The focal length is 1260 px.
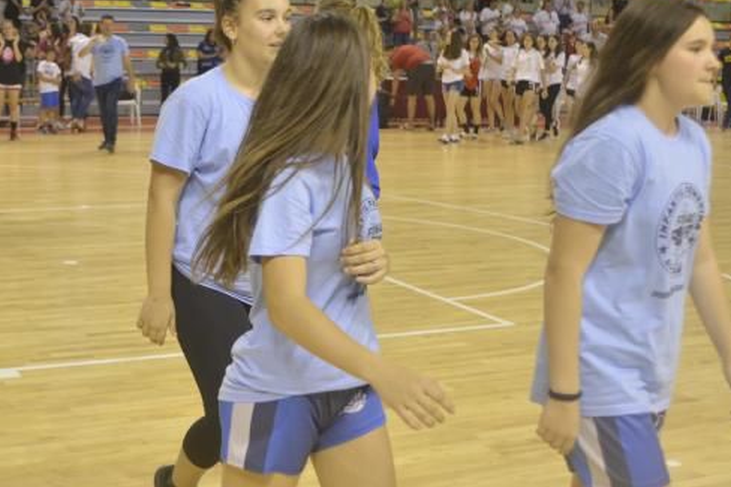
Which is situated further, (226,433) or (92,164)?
(92,164)

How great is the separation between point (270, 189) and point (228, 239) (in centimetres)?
18

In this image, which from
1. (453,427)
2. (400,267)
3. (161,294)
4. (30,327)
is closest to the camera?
(161,294)

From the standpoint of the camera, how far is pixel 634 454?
2.82 m

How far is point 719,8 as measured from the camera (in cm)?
3263

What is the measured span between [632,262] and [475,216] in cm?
898

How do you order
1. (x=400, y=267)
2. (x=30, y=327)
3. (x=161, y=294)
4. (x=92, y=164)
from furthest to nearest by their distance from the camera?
(x=92, y=164) → (x=400, y=267) → (x=30, y=327) → (x=161, y=294)

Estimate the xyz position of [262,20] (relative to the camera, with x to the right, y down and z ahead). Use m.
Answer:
(-0.29, -0.63, 3.56)

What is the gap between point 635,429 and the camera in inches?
111

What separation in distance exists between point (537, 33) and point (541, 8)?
2.01 meters

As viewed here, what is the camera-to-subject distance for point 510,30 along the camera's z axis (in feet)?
69.1

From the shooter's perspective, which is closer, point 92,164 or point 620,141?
point 620,141

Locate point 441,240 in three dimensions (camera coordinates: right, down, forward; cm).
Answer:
(61, -2, 1046)

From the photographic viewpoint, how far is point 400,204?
1249 centimetres

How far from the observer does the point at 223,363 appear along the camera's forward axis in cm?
354

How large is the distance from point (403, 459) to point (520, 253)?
5.02m

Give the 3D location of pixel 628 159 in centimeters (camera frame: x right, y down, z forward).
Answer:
(56, -18, 279)

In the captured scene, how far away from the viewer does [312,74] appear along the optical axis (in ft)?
8.64

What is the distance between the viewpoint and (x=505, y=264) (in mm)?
9462

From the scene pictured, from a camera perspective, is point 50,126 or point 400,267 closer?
point 400,267

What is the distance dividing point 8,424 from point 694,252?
3.34m

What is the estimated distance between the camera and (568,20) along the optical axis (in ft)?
89.6

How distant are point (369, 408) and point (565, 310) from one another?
1.52ft
